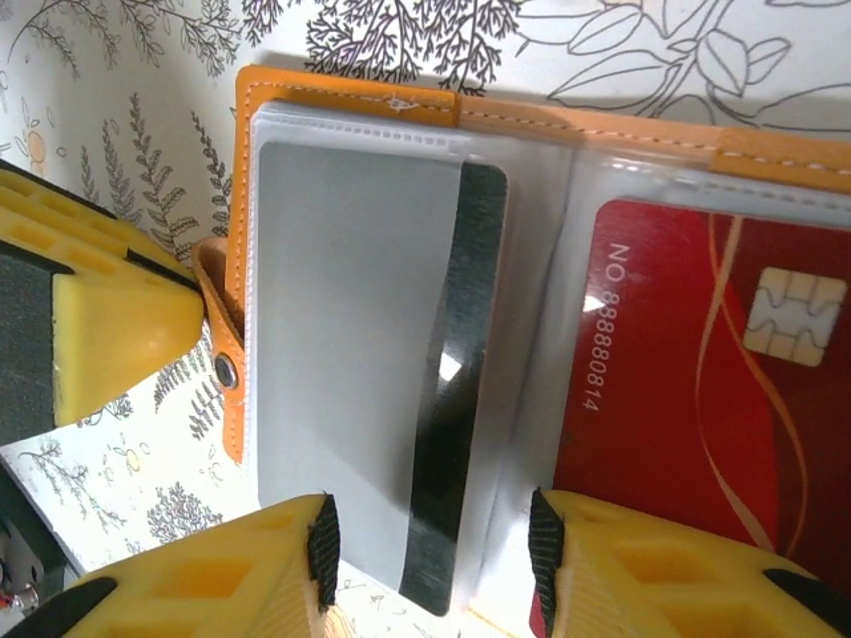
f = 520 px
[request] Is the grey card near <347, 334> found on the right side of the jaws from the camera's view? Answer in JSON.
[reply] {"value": false}
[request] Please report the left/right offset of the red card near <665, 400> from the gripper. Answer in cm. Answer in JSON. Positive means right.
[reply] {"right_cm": 3.2}
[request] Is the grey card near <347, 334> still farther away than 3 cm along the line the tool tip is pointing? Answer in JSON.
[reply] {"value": false}
